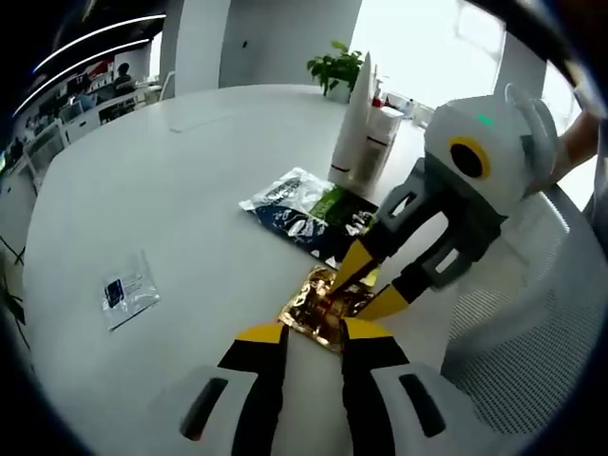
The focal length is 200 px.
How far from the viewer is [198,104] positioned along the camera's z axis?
1.784ft

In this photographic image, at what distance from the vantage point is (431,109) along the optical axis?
5.545 ft

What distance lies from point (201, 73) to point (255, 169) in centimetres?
283.4

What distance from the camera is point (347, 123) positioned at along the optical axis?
209 mm

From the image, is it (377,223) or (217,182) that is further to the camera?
(217,182)

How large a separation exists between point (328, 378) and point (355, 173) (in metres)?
0.230

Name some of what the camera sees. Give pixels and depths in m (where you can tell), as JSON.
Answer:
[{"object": "shorter white bottle", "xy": [379, 141], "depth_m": 0.216}, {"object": "crumpled gold foil sachet", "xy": [321, 306], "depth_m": 0.151}, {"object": "clear packet", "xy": [128, 292]}, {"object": "tall white tube", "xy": [353, 119], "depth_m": 0.201}]

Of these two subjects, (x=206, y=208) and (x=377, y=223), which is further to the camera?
(x=206, y=208)

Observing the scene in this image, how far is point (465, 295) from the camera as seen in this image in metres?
0.175

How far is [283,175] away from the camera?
0.898 feet

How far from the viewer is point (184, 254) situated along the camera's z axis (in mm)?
158

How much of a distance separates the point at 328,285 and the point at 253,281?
63 millimetres

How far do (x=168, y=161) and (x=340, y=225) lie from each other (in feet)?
0.946

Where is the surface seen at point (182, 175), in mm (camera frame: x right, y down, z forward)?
(-177, -75, 238)

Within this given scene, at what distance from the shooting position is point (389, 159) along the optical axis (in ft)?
1.350

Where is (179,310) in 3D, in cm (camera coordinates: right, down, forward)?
(-9.9, 6.3, 12.3)

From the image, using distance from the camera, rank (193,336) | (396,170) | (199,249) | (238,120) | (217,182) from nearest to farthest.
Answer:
(193,336) < (199,249) < (217,182) < (396,170) < (238,120)

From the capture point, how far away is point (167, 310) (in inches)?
4.71
